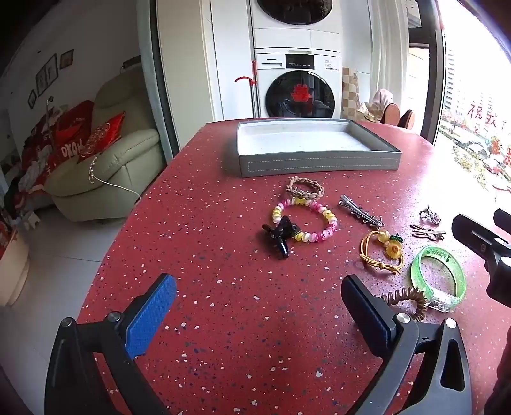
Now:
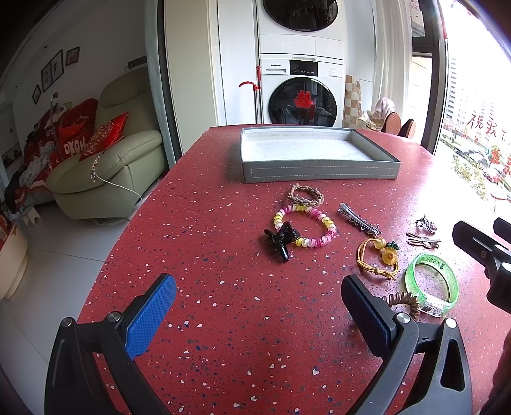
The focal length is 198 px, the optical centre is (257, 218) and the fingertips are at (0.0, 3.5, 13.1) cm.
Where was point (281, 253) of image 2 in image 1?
[280, 249]
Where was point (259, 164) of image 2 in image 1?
[256, 158]
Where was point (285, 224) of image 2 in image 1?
[284, 219]
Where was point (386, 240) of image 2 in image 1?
[390, 233]
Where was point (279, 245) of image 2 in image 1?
[279, 241]
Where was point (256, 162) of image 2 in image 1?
[253, 155]
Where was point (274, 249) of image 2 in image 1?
[274, 245]
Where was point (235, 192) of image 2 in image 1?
[232, 186]
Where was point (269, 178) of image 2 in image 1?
[267, 171]
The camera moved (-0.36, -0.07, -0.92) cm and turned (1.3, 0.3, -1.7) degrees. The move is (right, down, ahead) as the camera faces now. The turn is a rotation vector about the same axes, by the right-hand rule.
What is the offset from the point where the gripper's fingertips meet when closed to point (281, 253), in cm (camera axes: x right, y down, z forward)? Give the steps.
Same point in image 1: (280, 249)
Lens distortion: small
With the camera's turn undone = (280, 249) rotated by (-1.3, -0.3, 1.7) degrees = (278, 254)
Disparity in x = 278 - 281 = -3 px, too small to triangulate
Depth by eye ≈ 18.6 cm
Right of the camera = (x - centre x) * depth / focal length = (281 - 257) * 18.6 / 198 = 2.3 cm
Down from the camera = (y - centre y) * depth / focal length = (253 - 218) * 18.6 / 198 = 3.3 cm
Offset = (right, down, depth) - fingertips = (2.3, 3.3, 18.6) - (0.0, 3.5, 13.1) = (2.3, -0.2, 5.5) cm
Would the fingertips close on that exact spot? no
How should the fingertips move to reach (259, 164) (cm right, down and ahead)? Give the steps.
Same point in image 1: (256, 158)
Lens distortion: small
With the camera's turn undone = (256, 158) rotated by (-1.3, -0.3, 1.7) degrees = (257, 163)
Disparity in x = 257 - 259 = -2 px, too small to triangulate
Depth by eye ≈ 28.1 cm
Right of the camera ≈ 0.2 cm
Down from the camera ≈ -7.8 cm
Offset = (right, down, depth) - fingertips = (0.2, -7.8, 28.1) - (0.0, 3.5, 13.1) = (0.2, -11.3, 15.0) cm
Would the fingertips close on that exact spot? no
